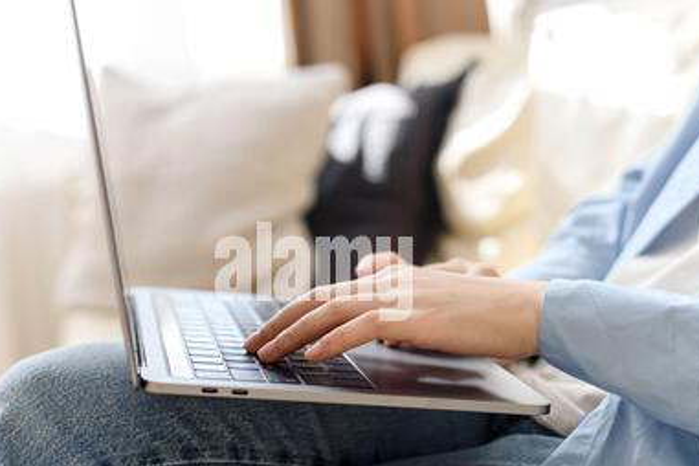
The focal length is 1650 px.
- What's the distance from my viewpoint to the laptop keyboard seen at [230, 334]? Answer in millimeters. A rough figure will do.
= 1026
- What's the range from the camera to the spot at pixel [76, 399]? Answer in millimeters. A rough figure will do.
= 949
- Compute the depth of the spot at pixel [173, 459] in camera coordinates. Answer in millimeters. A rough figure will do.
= 946
